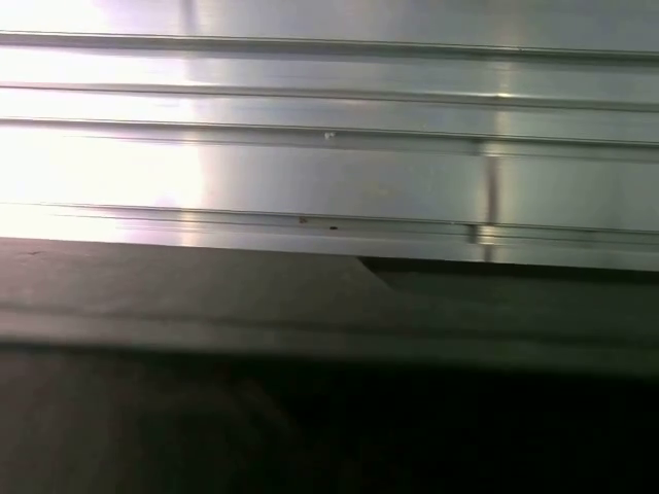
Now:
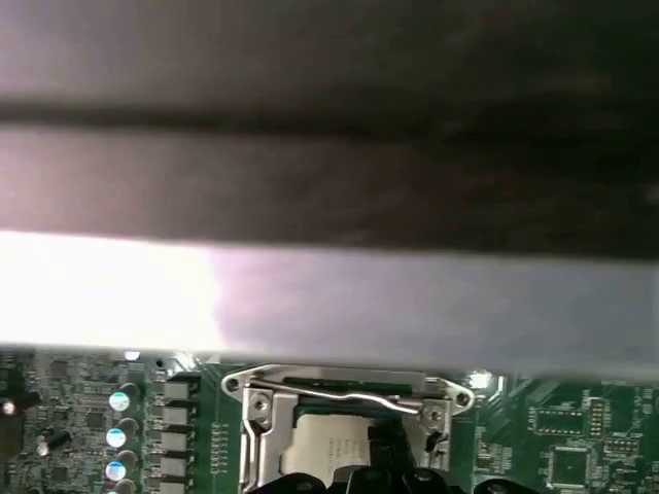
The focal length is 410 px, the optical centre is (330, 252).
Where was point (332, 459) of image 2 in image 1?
out of view
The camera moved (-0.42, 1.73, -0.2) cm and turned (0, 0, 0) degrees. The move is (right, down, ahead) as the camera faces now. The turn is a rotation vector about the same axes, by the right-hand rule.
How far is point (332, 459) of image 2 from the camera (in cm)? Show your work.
Same point in image 1: out of view, so can't triangulate
Depth: about 15.8 cm
